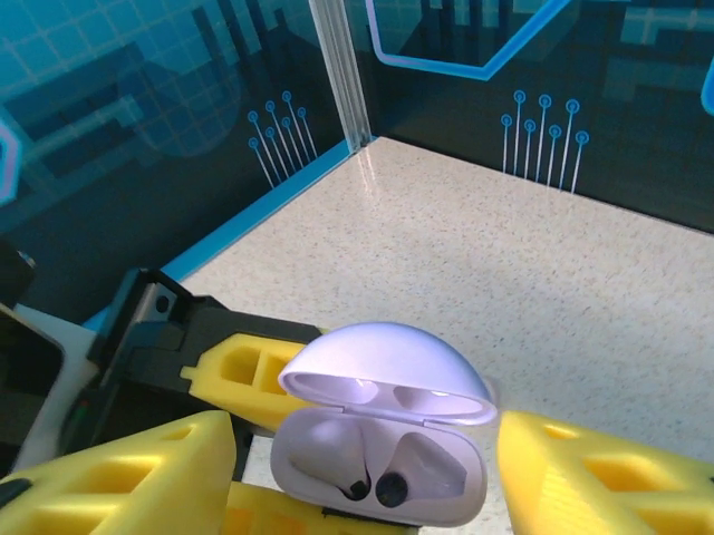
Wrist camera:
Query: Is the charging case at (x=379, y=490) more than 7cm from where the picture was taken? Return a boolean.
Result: True
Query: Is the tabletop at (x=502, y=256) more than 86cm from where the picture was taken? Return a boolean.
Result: False
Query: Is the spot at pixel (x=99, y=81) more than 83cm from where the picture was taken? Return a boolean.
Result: False
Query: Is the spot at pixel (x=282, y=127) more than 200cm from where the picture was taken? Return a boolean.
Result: False
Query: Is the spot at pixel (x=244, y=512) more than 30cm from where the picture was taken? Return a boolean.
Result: False
